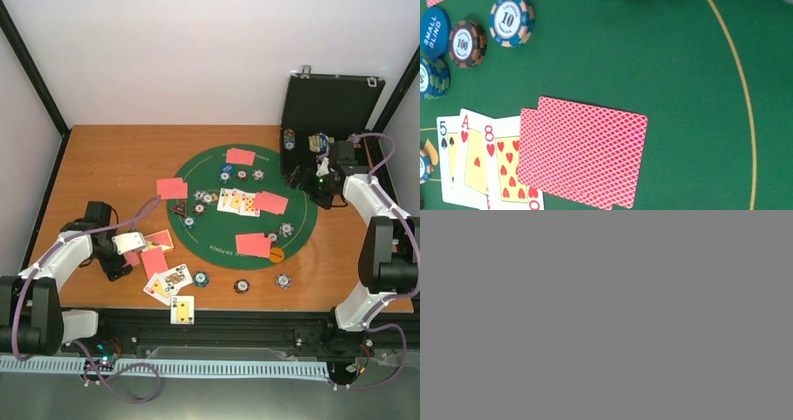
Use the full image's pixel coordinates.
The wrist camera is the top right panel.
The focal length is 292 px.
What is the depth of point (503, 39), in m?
0.228
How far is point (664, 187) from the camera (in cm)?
18.1
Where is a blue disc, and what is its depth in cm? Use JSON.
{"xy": [435, 30], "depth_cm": 28.2}
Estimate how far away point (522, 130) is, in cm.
23.8
